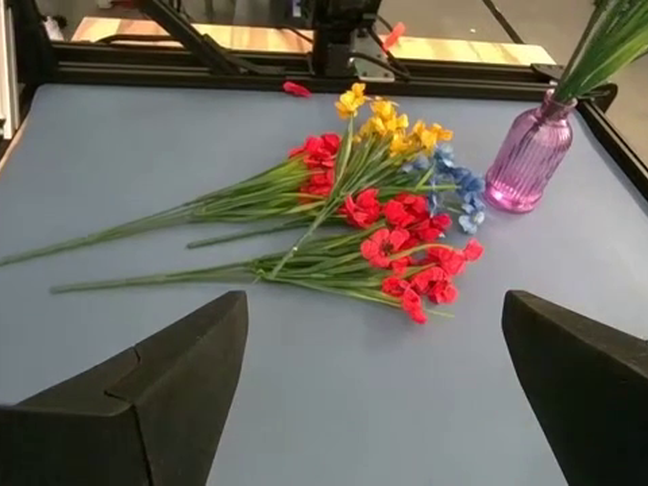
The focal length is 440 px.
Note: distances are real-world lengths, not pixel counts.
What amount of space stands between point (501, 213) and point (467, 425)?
0.244 metres

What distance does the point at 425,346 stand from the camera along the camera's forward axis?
36.2 centimetres

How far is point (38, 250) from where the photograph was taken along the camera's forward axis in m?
0.391

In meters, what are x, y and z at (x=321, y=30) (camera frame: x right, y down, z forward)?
(-0.002, -0.269, 0.554)

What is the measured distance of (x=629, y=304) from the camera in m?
0.408

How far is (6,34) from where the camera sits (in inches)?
19.30

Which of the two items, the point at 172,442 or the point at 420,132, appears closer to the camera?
the point at 172,442

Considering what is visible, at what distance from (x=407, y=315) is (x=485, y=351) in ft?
0.235

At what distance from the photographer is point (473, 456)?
0.307 meters

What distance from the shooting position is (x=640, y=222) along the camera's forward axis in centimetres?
48.7

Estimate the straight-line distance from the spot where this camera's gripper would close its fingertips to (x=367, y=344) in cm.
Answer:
25.9

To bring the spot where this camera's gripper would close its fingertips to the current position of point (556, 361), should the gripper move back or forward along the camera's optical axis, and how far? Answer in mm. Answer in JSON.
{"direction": "back", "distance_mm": 25}

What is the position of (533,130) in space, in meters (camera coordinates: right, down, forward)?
(0.207, -0.111, 0.420)

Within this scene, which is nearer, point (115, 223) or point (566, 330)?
point (566, 330)

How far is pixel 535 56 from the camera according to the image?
2.426ft

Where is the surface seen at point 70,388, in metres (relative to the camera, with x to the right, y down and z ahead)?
(-0.035, 0.020, 0.062)

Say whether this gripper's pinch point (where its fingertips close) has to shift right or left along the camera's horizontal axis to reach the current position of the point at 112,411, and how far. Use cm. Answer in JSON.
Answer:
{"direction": "left", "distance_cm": 4.3}

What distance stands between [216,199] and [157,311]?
0.420 feet

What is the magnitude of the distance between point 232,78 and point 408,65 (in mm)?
258

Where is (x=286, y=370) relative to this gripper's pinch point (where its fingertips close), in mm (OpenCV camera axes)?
(-44, 79, 230)

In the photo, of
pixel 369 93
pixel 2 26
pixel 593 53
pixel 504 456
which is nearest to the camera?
pixel 504 456

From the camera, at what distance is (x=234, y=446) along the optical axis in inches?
11.84

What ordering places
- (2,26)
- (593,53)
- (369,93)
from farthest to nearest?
1. (369,93)
2. (2,26)
3. (593,53)

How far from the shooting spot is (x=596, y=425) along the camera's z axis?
2.89 inches

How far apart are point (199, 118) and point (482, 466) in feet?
1.538

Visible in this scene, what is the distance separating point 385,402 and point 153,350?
284 millimetres
